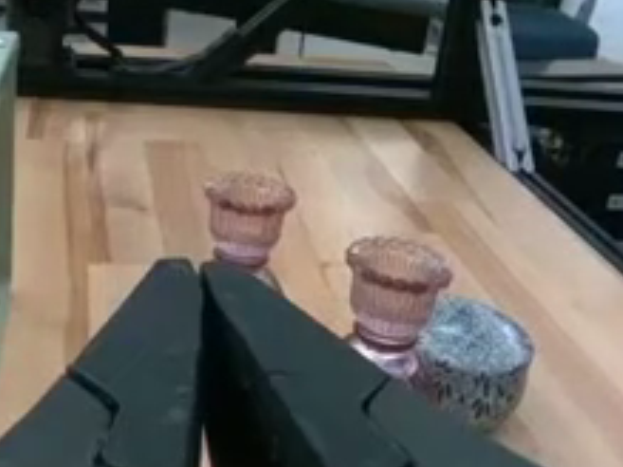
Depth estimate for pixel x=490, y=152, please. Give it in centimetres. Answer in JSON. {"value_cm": 71.8}
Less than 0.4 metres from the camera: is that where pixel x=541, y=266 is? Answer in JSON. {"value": false}
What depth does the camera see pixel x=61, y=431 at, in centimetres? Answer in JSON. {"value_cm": 6.5}
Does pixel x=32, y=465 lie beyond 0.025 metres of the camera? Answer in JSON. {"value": true}
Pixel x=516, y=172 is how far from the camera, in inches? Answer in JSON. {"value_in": 27.2}
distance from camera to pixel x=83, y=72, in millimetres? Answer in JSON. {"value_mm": 697}
